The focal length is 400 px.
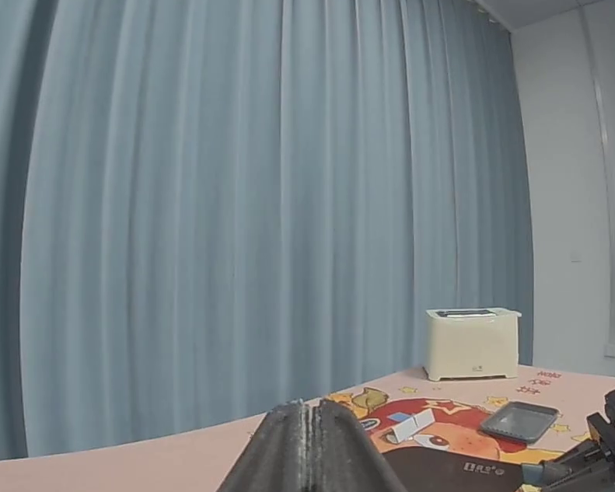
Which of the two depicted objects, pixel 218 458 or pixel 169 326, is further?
pixel 169 326

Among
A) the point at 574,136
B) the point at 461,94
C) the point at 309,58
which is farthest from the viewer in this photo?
the point at 574,136

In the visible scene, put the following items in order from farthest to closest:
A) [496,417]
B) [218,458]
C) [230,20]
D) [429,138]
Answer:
[429,138]
[230,20]
[496,417]
[218,458]

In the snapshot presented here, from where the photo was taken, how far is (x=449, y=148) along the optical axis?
2.168 m

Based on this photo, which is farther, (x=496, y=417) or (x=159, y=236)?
(x=159, y=236)

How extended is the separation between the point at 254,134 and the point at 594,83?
2.712 m

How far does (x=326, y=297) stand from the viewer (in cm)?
153.3

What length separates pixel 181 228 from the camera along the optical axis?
1.183m

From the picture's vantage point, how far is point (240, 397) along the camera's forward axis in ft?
4.275

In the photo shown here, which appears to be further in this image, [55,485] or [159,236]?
[159,236]

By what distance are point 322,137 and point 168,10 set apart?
73.5 centimetres

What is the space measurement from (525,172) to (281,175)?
94.22 inches

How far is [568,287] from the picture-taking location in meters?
2.724

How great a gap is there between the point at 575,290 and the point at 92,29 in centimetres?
326.0

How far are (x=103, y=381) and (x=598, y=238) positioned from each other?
10.118 feet

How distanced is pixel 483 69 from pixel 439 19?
562 millimetres

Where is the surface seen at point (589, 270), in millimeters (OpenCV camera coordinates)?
(2046, 215, 2598)

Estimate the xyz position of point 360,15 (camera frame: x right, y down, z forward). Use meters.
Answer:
(0.258, -1.085, 1.720)

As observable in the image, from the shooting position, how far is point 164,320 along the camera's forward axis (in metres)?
1.154

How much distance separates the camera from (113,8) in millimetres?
1006

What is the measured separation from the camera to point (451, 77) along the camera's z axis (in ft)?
7.356

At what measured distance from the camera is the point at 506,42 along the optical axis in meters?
2.910

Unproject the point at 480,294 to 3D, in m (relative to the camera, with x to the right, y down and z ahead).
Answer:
(1.060, 0.313, 2.380)
